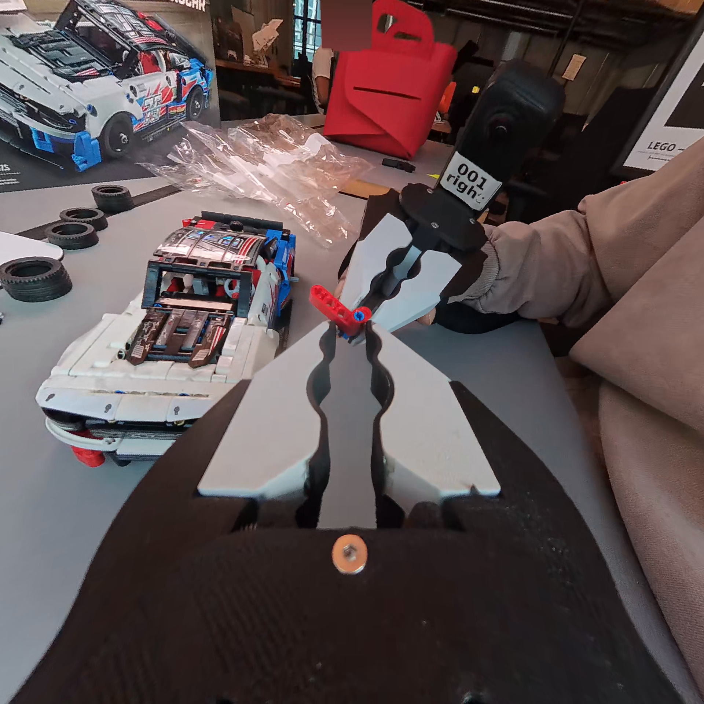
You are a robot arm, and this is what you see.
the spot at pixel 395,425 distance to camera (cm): 8
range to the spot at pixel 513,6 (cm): 457
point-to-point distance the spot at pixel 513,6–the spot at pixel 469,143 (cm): 722
